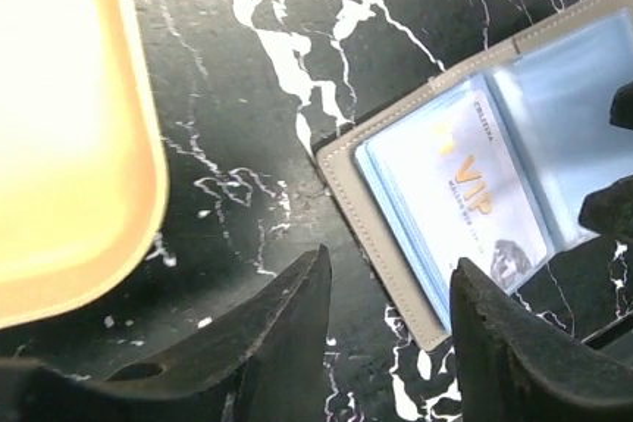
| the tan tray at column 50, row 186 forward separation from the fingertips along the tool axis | 42 mm |
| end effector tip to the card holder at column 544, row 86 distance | 133 mm |
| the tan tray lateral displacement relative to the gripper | left by 112 mm |
